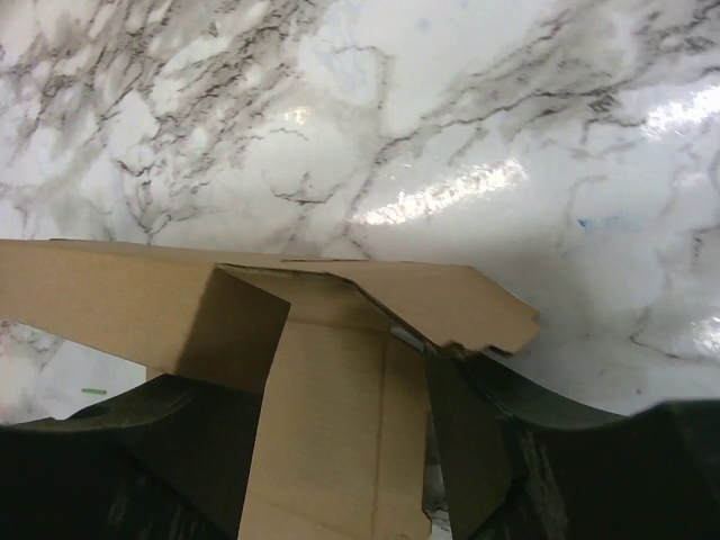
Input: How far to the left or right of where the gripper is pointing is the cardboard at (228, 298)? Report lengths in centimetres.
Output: Something like 2.3cm left.
